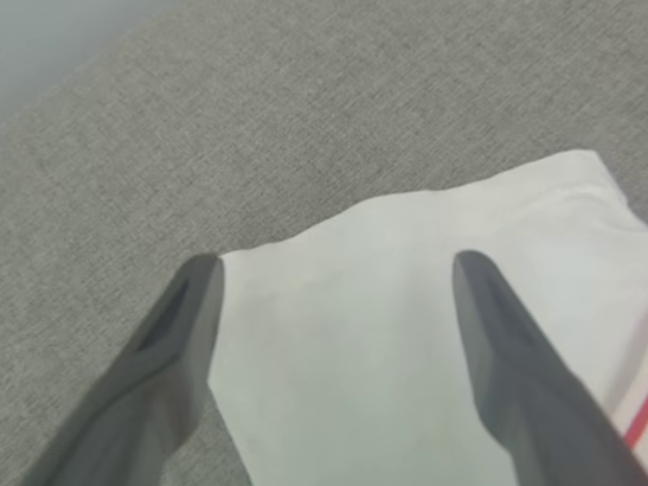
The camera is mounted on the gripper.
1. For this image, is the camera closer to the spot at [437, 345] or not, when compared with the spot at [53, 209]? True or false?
true
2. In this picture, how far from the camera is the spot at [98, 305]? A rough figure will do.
19 centimetres
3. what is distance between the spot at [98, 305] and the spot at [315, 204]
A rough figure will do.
8 centimetres
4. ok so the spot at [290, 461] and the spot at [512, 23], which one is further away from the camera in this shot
the spot at [512, 23]
